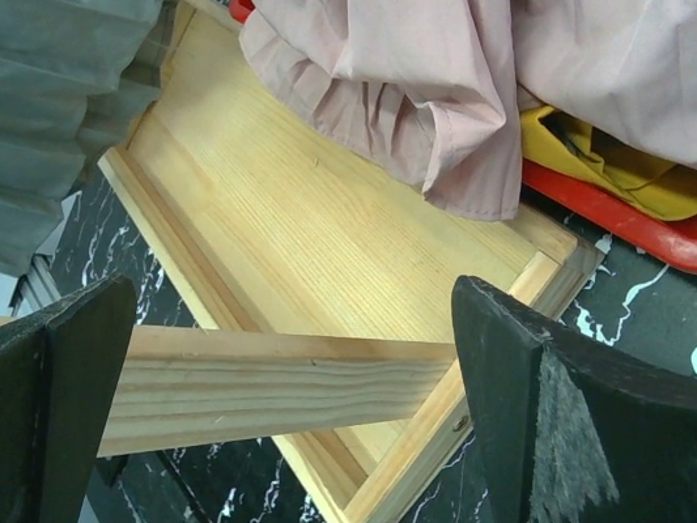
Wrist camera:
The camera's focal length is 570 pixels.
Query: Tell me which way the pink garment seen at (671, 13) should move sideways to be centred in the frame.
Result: left
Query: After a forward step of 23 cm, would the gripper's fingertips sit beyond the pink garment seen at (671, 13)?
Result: yes
